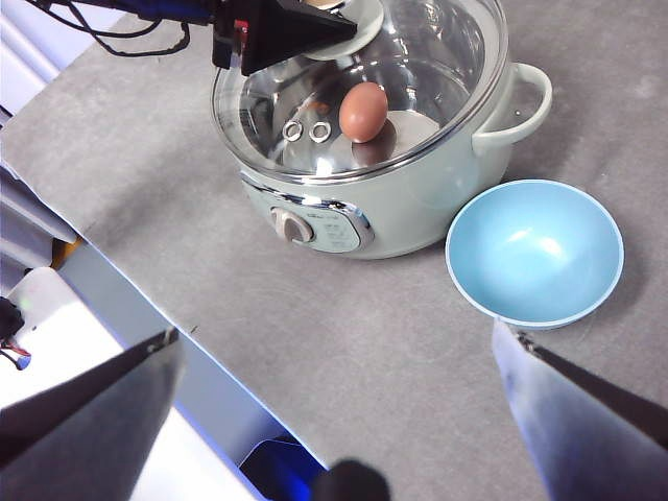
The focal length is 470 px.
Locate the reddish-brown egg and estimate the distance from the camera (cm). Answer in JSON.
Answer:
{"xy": [362, 112], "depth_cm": 41.4}

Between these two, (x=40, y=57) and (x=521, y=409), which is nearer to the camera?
(x=521, y=409)

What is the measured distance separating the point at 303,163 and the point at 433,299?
6.93 inches

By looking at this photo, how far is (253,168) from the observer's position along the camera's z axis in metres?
0.356

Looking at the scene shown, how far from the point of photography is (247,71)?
0.373 meters

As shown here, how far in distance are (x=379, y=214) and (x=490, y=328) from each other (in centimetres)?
13.0

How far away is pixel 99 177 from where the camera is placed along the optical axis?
599 millimetres

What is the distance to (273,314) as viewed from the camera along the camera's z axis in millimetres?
438

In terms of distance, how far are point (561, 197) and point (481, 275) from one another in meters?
0.084

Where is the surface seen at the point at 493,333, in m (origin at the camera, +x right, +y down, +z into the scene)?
(0.118, 0.066, 0.369)

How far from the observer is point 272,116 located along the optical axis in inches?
17.25

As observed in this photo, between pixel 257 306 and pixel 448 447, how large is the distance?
209 mm

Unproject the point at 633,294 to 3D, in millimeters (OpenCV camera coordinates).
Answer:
(219, 35, 357)

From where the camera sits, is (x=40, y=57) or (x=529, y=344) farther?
(x=40, y=57)

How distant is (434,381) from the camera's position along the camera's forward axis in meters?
0.369

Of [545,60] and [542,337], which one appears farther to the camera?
[545,60]

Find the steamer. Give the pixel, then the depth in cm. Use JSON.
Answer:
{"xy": [418, 198], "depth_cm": 34.4}

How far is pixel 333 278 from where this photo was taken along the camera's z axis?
1.438ft

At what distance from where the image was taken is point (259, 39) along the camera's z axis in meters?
0.360
